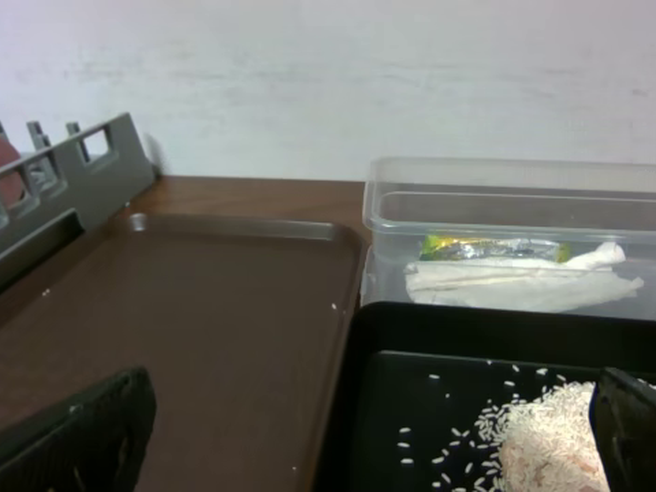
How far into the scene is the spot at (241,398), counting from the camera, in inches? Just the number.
11.8

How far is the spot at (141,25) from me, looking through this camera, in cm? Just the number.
56.7

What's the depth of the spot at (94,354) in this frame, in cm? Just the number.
34.5

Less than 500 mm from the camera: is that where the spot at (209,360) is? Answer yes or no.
Yes.

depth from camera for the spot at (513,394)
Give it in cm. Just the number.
29.2

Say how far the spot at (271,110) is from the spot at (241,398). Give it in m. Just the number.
0.407

